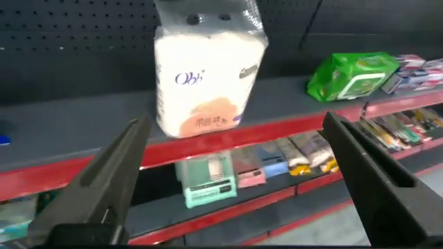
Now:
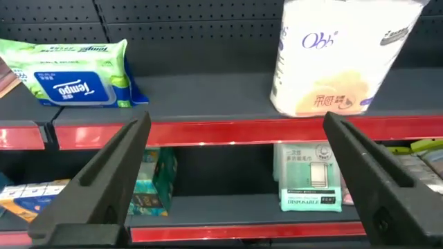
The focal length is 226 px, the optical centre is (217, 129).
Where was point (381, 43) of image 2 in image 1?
[240, 77]
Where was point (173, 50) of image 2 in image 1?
[40, 67]
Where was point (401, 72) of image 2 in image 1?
[264, 84]
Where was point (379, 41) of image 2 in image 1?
[238, 75]
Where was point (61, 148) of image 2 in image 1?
out of view
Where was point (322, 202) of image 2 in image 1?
[221, 191]
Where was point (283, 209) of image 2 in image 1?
[188, 206]
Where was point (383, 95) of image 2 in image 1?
[251, 107]
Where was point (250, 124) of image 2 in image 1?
hidden
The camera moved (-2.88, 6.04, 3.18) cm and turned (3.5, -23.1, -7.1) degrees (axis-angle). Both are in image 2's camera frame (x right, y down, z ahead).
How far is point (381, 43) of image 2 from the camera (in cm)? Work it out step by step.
Match in image 1: (240, 77)
Lens distortion: too large to triangulate
Estimated depth ≈ 27.5 cm
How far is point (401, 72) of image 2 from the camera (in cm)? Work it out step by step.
Match in image 1: (264, 84)
Lens distortion: too large to triangulate
Estimated depth ≈ 42.7 cm
